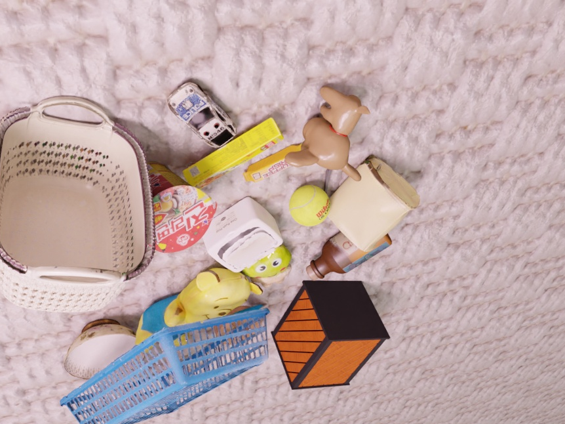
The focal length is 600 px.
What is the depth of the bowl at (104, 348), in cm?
108.6
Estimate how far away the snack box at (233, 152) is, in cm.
84.8
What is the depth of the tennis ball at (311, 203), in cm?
95.9
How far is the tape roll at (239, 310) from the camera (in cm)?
120.0
